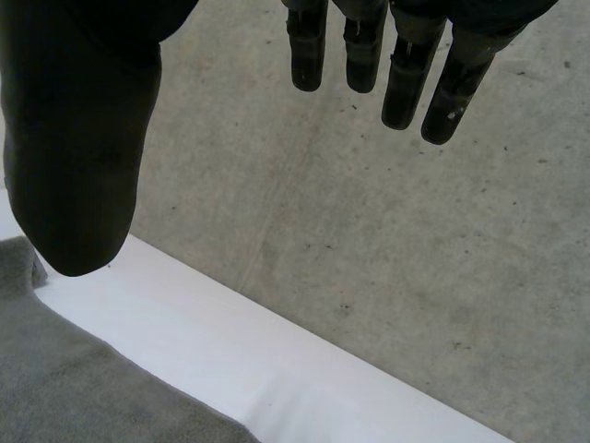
By what amount is the surface at (x=205, y=185) deeper than the surface at (x=257, y=334) in cm?
=> 14 centimetres.
Which of the surface at (x=488, y=101) and the surface at (x=306, y=287) is at the front, depth-wise?
=> The surface at (x=488, y=101).
What's the depth of the surface at (x=428, y=100) in this frame in cm?
=> 63 centimetres.
From where this photo was taken, how far away is the surface at (x=474, y=309) in cm?
=> 62 centimetres.
